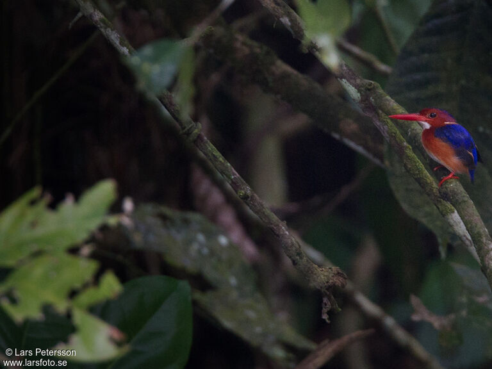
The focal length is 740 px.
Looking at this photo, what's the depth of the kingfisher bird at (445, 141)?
21.6 in
